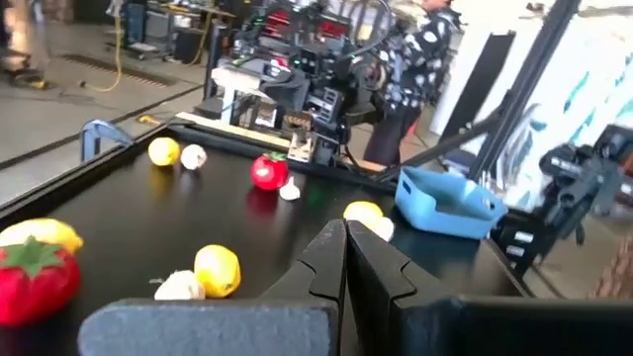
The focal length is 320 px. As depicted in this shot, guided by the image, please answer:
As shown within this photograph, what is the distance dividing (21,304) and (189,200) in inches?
10.47

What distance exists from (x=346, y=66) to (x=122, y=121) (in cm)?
293.4

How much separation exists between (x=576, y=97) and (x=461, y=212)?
2.428 metres

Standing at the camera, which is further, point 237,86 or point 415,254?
point 237,86

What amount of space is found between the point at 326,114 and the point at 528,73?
1.442 feet

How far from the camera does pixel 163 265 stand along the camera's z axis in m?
0.372

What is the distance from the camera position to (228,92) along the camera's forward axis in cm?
172.4

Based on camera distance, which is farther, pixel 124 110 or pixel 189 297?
pixel 124 110

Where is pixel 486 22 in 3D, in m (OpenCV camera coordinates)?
(1.891, -1.788, 3.580)

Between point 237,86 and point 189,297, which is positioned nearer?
point 189,297

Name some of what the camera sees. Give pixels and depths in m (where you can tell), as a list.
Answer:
- person (415, 59)
- blue basket (446, 202): 0.729 m

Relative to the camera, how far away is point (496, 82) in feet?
11.163

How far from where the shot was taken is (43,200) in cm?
40.3

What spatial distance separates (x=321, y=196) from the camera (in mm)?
640

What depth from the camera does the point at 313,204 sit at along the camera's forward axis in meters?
0.602

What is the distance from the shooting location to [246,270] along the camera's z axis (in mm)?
401

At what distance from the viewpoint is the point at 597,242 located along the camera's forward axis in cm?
310.4

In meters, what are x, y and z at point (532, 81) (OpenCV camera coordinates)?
(0.440, -0.204, 0.652)
